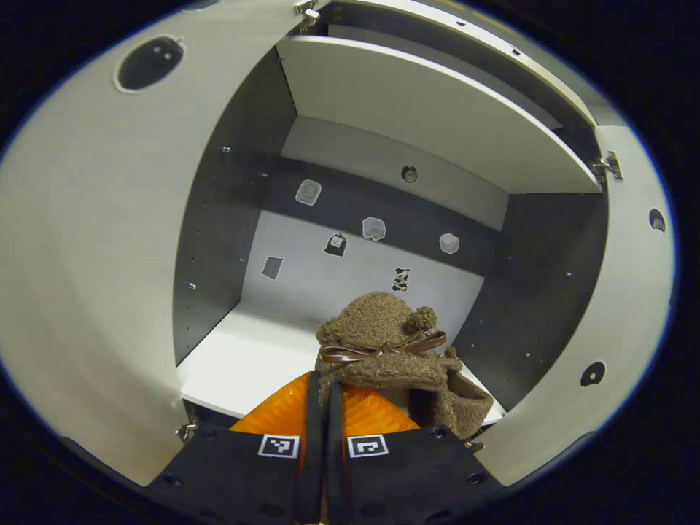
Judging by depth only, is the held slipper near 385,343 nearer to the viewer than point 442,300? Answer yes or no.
Yes
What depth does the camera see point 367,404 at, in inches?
3.5 inches
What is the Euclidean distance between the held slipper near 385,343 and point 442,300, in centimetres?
43.1 centimetres
